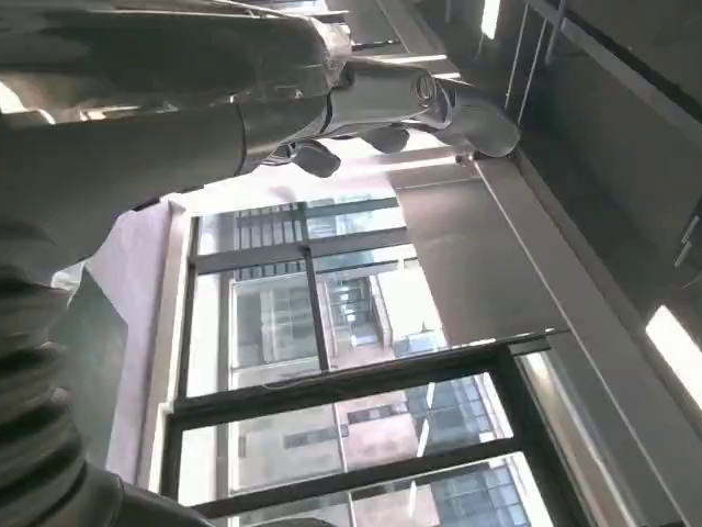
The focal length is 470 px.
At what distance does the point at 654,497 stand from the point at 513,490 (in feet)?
2.246

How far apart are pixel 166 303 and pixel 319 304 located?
1.029 m

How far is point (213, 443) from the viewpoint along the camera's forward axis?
284.1cm

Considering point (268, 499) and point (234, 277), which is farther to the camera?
point (234, 277)

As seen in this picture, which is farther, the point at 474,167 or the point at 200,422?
the point at 474,167

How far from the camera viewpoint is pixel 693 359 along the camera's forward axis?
5.460 feet

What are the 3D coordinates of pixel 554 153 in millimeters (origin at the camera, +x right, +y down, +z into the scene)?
(1639, -888, 3651)

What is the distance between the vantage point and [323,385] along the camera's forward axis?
2911mm

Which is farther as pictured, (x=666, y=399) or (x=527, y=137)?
(x=527, y=137)

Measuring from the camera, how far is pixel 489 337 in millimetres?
2944

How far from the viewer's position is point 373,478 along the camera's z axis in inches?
101.09

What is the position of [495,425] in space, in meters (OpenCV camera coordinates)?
(0.849, 0.951, 2.687)

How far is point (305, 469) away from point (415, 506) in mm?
646

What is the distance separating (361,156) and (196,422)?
7.609ft

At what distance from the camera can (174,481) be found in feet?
8.655

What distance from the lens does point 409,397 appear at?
2.874 meters

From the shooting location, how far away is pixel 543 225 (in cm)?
335.7

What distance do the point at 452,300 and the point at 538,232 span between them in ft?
2.746

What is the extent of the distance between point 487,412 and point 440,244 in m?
1.286

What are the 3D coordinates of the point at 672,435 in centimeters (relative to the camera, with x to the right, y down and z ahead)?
(165.5, 88.5, 225.9)

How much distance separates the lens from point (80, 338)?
81.8cm
